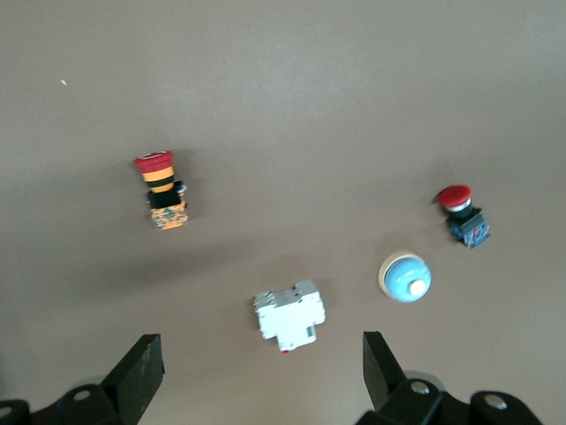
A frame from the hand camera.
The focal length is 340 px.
(1) What would you say the width of the white plastic switch block is in cm? Digits only.
Solution: 8.0
